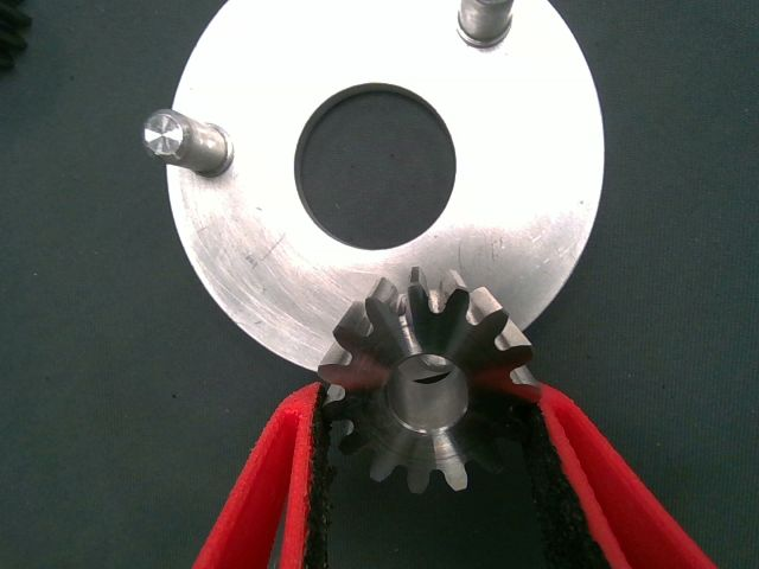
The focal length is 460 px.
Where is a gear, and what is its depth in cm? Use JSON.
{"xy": [454, 346], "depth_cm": 8.3}
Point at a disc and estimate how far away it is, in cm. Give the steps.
Position in the image: (517, 101)
Opposite edges: (168, 184), (600, 184)
Size in the image = 600 − 168 = 432 px
Physical size ≈ 13.5 cm
Distance from the camera = focal length × physical size / size in the image = 460 × 13.5 / 432 = 14.4 cm
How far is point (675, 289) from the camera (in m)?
0.14
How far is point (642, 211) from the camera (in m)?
0.14
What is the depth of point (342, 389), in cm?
8.8
